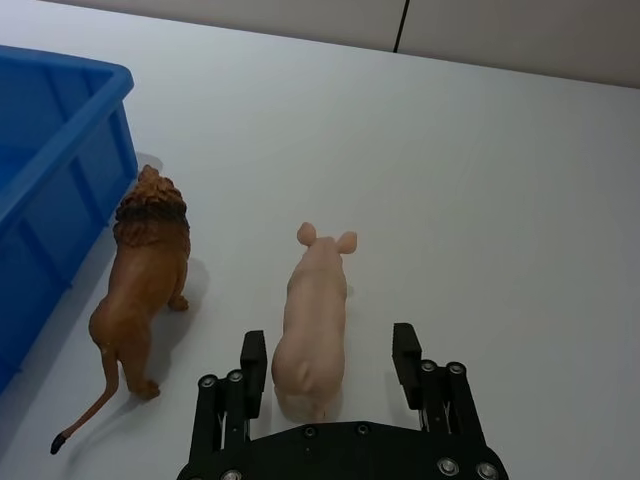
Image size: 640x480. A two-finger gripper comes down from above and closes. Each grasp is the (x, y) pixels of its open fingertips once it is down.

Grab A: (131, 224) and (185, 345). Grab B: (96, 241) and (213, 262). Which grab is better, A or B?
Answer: B

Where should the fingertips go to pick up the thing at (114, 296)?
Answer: [[93, 304], [193, 317]]

